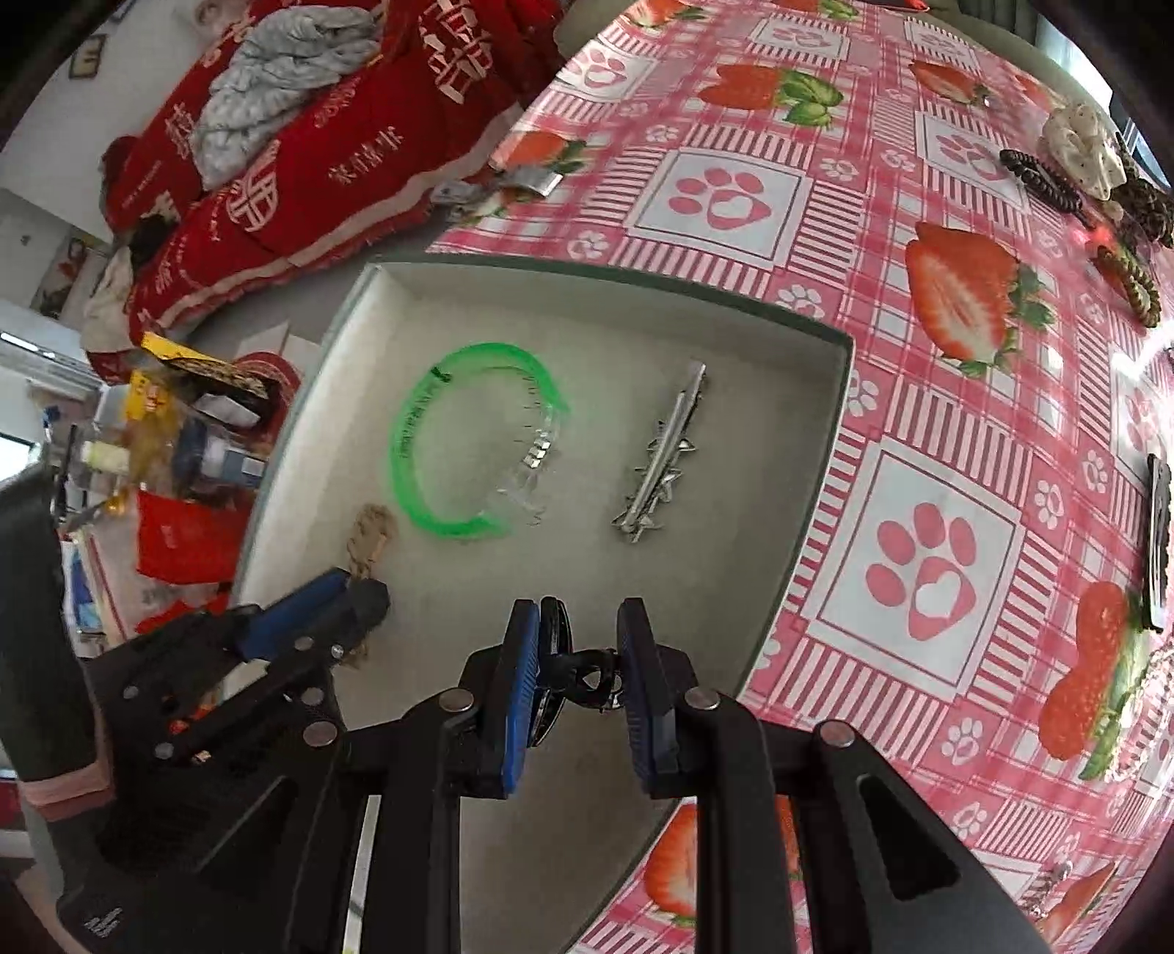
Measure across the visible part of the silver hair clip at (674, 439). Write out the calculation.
Real size ≈ 6.1 cm
Opposite edges: (629, 540), (705, 374)
Size in the image = √((705 - 629)² + (540 - 374)²) = 183 px
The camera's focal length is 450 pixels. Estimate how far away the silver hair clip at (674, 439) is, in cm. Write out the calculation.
Distance = focal length · real size / size in the image = 450 · 6.1 / 183 = 15.0 cm
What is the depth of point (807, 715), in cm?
12.2
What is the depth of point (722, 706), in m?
0.072
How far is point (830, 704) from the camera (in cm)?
12.0
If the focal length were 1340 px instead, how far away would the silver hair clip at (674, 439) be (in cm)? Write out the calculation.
Distance = focal length · real size / size in the image = 1340 · 6.1 / 183 = 44.7 cm
